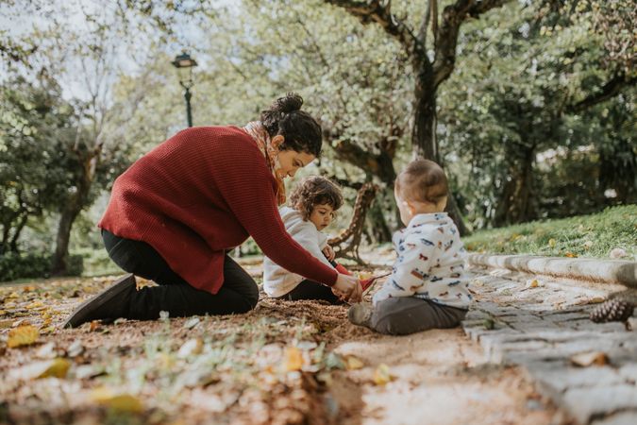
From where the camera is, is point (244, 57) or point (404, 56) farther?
point (244, 57)

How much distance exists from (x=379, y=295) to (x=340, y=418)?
46.5 inches

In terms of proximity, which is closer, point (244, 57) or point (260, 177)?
point (260, 177)

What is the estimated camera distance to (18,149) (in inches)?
614

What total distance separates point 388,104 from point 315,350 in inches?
441

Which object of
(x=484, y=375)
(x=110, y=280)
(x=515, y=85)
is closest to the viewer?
(x=484, y=375)

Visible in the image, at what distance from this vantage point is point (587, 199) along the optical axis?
740 inches

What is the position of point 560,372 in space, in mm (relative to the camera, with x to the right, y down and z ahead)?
(856, 567, 1635)

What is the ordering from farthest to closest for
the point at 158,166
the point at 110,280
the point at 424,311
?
1. the point at 110,280
2. the point at 158,166
3. the point at 424,311

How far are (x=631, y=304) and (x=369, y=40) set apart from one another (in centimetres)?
1165

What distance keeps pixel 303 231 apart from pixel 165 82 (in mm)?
15900

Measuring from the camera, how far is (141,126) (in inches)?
694

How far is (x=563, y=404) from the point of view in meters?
1.43

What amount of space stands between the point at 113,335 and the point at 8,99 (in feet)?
43.4

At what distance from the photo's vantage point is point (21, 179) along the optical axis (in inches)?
621

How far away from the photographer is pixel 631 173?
1677cm

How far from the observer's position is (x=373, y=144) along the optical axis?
13883 mm

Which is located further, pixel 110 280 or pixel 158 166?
pixel 110 280

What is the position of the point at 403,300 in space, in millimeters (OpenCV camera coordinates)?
(473, 491, 2568)

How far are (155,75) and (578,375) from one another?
18.1 m

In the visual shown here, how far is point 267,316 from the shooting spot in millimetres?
2982

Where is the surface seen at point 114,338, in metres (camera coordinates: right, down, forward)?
(-1.08, 0.67, 2.44)

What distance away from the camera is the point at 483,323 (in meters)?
2.52
